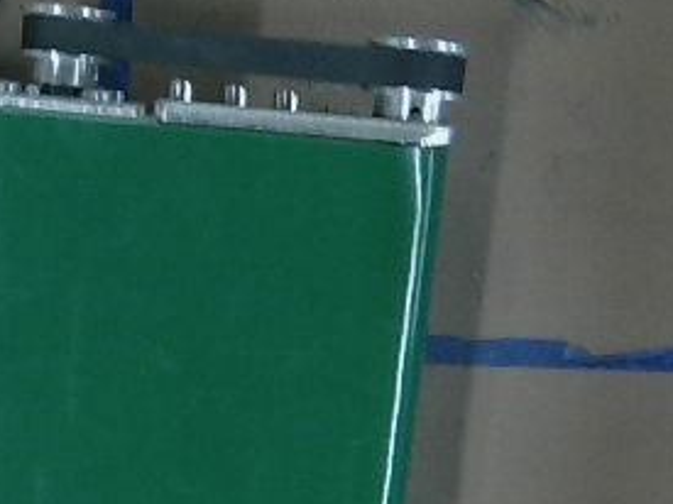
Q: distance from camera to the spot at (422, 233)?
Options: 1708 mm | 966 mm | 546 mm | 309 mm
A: 309 mm
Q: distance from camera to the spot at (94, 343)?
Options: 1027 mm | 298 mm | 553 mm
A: 298 mm
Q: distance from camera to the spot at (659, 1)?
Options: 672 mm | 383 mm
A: 383 mm
